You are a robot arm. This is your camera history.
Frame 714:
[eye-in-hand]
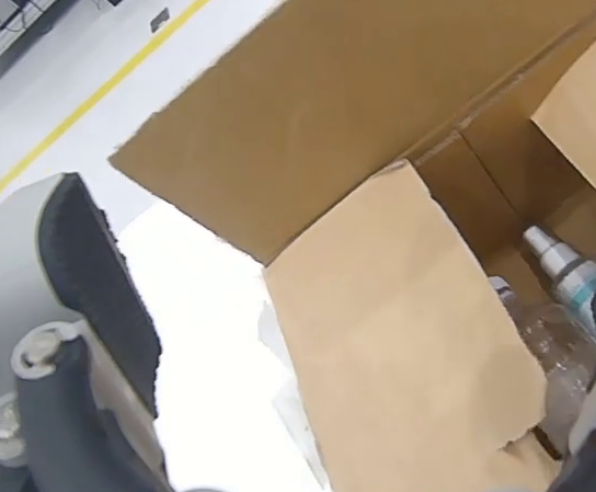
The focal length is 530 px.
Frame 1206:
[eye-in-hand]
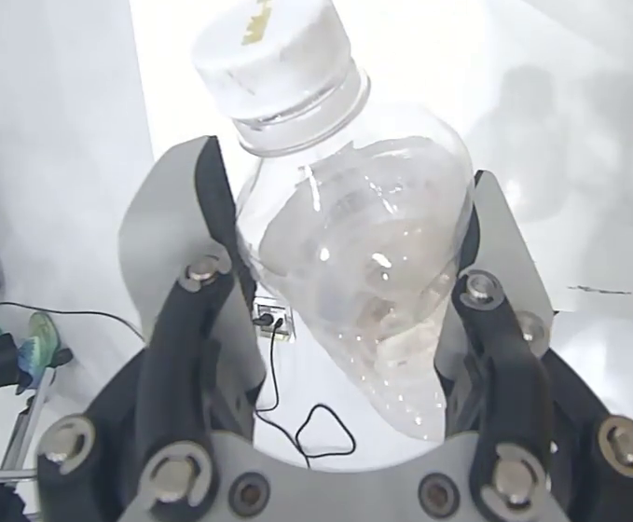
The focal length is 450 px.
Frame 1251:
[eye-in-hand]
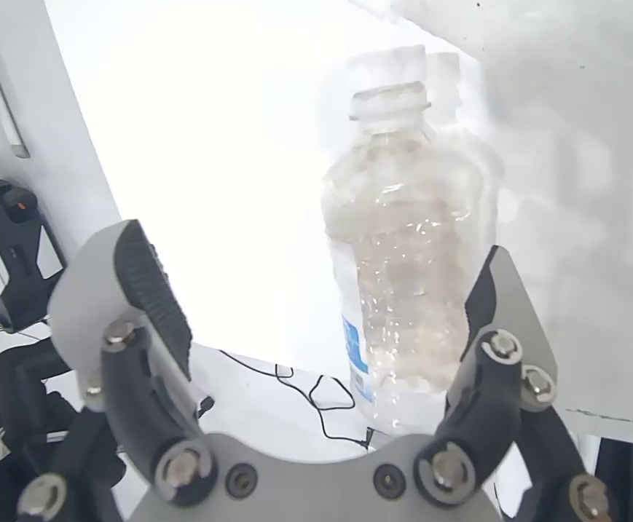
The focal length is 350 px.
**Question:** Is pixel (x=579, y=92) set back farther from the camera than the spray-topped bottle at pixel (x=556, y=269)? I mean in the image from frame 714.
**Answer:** nope

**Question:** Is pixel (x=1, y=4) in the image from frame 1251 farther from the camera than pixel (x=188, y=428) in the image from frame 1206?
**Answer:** yep

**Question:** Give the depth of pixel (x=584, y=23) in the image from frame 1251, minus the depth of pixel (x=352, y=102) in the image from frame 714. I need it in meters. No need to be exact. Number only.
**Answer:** -0.16

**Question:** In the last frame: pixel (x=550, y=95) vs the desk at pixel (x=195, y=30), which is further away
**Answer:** desk at pixel (x=195, y=30)

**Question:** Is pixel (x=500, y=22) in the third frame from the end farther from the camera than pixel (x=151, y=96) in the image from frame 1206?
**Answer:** nope

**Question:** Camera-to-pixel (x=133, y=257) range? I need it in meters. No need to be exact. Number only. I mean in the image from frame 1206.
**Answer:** 0.10

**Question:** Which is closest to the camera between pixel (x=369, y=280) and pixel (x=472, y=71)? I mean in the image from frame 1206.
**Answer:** pixel (x=369, y=280)

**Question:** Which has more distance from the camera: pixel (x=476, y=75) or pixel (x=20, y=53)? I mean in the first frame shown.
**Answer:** pixel (x=20, y=53)

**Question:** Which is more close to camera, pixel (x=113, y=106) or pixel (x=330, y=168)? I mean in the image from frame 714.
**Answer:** pixel (x=330, y=168)

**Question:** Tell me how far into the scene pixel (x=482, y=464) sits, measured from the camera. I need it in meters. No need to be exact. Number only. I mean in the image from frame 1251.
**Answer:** 0.06

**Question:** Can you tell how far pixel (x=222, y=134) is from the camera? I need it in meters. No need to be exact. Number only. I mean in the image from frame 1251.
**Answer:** 0.21

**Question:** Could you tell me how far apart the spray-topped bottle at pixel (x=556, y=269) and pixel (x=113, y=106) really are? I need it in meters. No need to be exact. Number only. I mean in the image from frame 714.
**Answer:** 2.31

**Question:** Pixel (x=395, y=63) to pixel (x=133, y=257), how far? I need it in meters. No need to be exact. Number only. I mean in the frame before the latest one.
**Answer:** 0.21

